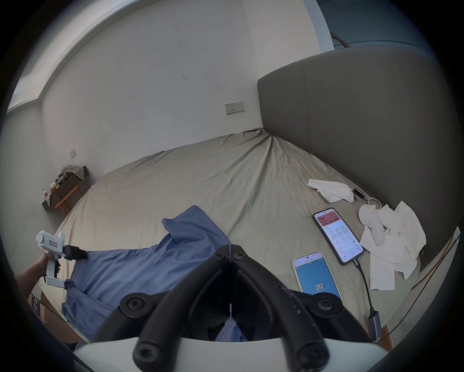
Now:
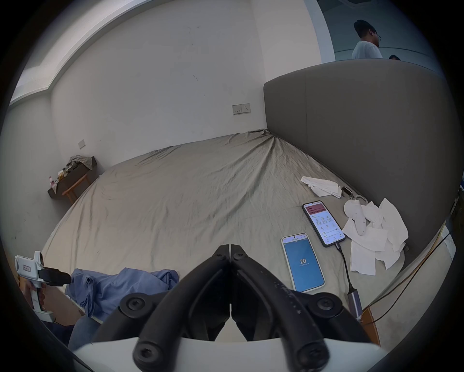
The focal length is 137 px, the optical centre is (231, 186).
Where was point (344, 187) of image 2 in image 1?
[355, 189]
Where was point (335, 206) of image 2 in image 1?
[349, 213]
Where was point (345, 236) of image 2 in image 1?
[363, 249]
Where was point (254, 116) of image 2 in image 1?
[248, 115]
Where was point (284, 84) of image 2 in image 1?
[280, 78]
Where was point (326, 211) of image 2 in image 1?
[340, 220]
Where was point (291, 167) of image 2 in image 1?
[295, 169]
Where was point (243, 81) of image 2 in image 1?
[235, 79]
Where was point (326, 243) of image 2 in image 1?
[344, 260]
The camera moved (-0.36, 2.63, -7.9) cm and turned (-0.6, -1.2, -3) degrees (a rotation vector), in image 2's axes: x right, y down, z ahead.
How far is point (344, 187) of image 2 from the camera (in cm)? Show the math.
In image 1: (355, 189)
Lens distortion: too large to triangulate
Depth by eye ~ 42.1 cm
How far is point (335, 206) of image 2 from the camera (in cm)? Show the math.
In image 1: (349, 213)
Lens distortion: too large to triangulate
Depth by eye ~ 37.1 cm
